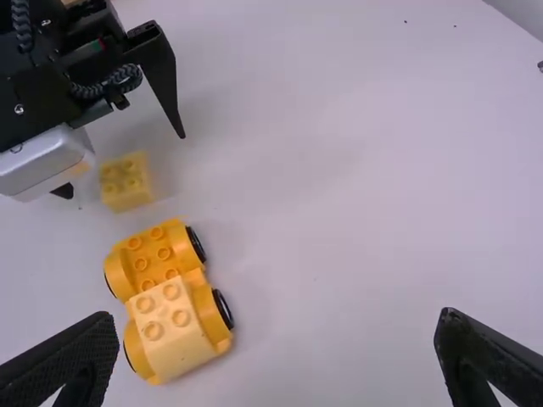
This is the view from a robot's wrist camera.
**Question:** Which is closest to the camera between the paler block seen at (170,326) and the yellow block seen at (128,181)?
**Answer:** paler block

